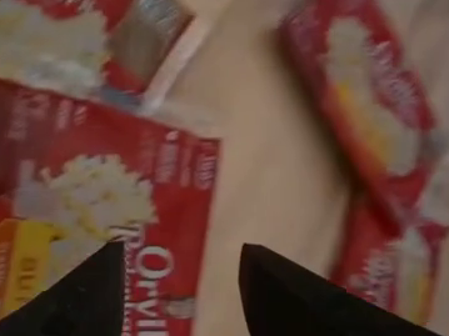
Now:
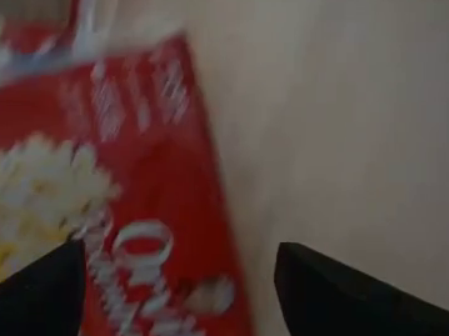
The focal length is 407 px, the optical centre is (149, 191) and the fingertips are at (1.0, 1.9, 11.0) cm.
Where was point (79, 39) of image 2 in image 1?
[145, 99]
